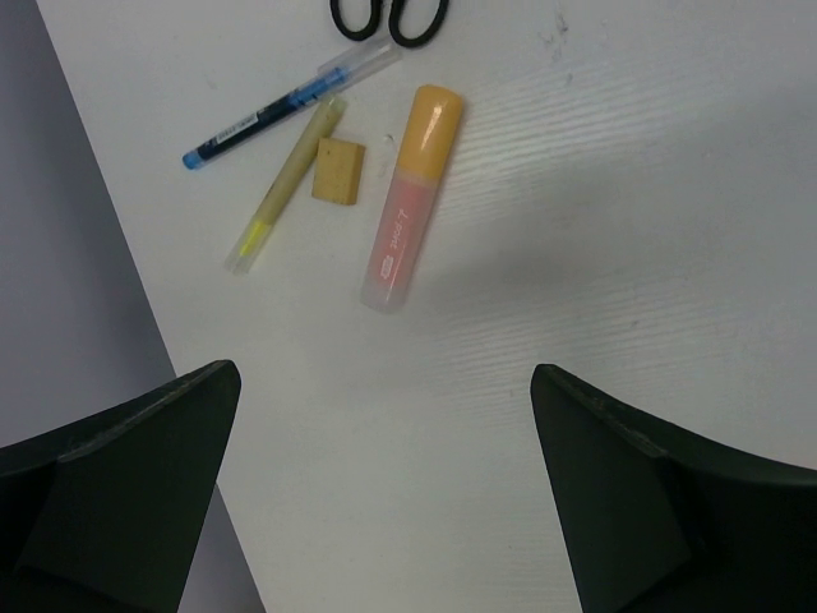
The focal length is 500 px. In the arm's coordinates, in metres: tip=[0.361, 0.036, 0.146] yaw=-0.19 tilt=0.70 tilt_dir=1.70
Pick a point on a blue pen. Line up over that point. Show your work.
Blue pen: at (367, 58)
Where the gripper would land: (457, 294)
Gap right in the picture: about -0.049 m
Gap up in the picture: about 0.122 m
Picture right, in the arm's axes = (cos(yaw), sin(yaw)) = (cos(-0.19), sin(-0.19)) = (0.982, -0.189)
Picture up, in the arm's axes = (-sin(yaw), cos(yaw)) = (0.189, 0.982)
Move = gap right * picture right + gap up * picture up = -0.049 * (0.982, -0.189) + 0.122 * (0.189, 0.982) = (-0.025, 0.129) m
Goal = tip + move = (0.361, 0.036) + (-0.025, 0.129) = (0.336, 0.165) m
Length of the move = sqrt((-0.025)^2 + 0.129^2) = 0.131 m
Already lined up (within 0.02 m)? 0.131 >= 0.02, so no
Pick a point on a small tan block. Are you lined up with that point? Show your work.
Small tan block: at (338, 169)
Where the gripper would land: (457, 294)
Gap right in the picture: about -0.063 m
Gap up in the picture: about 0.066 m
Picture right, in the arm's axes = (cos(yaw), sin(yaw)) = (cos(-0.19), sin(-0.19)) = (0.982, -0.189)
Picture up, in the arm's axes = (-sin(yaw), cos(yaw)) = (0.189, 0.982)
Move = gap right * picture right + gap up * picture up = -0.063 * (0.982, -0.189) + 0.066 * (0.189, 0.982) = (-0.049, 0.077) m
Goal = tip + move = (0.361, 0.036) + (-0.049, 0.077) = (0.312, 0.113) m
Length of the move = sqrt((-0.049)^2 + 0.077^2) = 0.091 m
Lined up (within 0.02 m)? 0.091 >= 0.02, so no
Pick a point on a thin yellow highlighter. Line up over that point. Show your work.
Thin yellow highlighter: at (327, 115)
Where the gripper would land: (457, 294)
Gap right in the picture: about -0.070 m
Gap up in the picture: about 0.094 m
Picture right, in the arm's axes = (cos(yaw), sin(yaw)) = (cos(-0.19), sin(-0.19)) = (0.982, -0.189)
Picture up, in the arm's axes = (-sin(yaw), cos(yaw)) = (0.189, 0.982)
Move = gap right * picture right + gap up * picture up = -0.070 * (0.982, -0.189) + 0.094 * (0.189, 0.982) = (-0.051, 0.106) m
Goal = tip + move = (0.361, 0.036) + (-0.051, 0.106) = (0.310, 0.142) m
Length of the move = sqrt((-0.051)^2 + 0.106^2) = 0.118 m
Already lined up (within 0.02 m)? 0.118 >= 0.02, so no
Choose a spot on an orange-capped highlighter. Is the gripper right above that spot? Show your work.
Orange-capped highlighter: at (435, 118)
Where the gripper would land: (457, 294)
Gap right in the picture: about -0.010 m
Gap up in the picture: about 0.089 m
Picture right, in the arm's axes = (cos(yaw), sin(yaw)) = (cos(-0.19), sin(-0.19)) = (0.982, -0.189)
Picture up, in the arm's axes = (-sin(yaw), cos(yaw)) = (0.189, 0.982)
Move = gap right * picture right + gap up * picture up = -0.010 * (0.982, -0.189) + 0.089 * (0.189, 0.982) = (0.007, 0.089) m
Goal = tip + move = (0.361, 0.036) + (0.007, 0.089) = (0.368, 0.125) m
Length of the move = sqrt(0.007^2 + 0.089^2) = 0.089 m
Lined up (within 0.02 m)? 0.089 >= 0.02, so no
